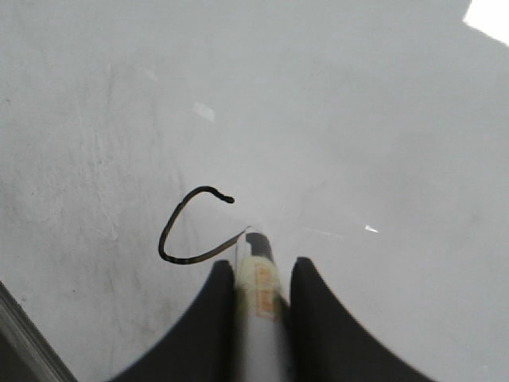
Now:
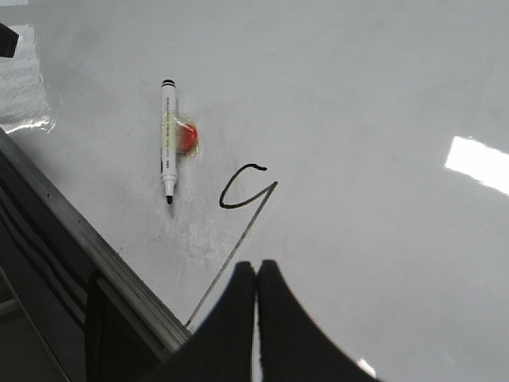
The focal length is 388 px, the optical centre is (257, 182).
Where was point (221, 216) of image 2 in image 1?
[163, 275]
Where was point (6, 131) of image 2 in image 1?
out of view
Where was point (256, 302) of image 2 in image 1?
on the gripper
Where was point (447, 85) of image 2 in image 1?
out of view
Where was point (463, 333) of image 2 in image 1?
out of view
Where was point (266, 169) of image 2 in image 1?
[232, 200]
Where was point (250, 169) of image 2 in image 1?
[206, 197]
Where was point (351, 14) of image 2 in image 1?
out of view
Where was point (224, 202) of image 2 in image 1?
[166, 251]
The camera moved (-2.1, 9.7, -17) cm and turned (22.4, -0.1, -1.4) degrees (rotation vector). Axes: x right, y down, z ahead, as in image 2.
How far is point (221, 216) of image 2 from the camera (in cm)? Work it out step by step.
In image 1: (163, 275)
Lens distortion: small
Without the rotation = (163, 275) rotated by (-22.4, 0.1, 1.4) degrees = (140, 459)
Shift in y = 459 - 216 = 243 px
Pixels from centre = 459 - 182 = 277 px
Depth = (focal length · move down - pixels from centre · move ahead) / shift = (388 · 9.7 - 277 · (-17)) / 243 = (3763.6 - (-4709)) / 243 = 8472.6 / 243 = 34.9 cm
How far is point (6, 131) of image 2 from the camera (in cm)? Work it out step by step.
In image 1: out of view, so can't triangulate
Estimated depth ≈ 50.4 cm
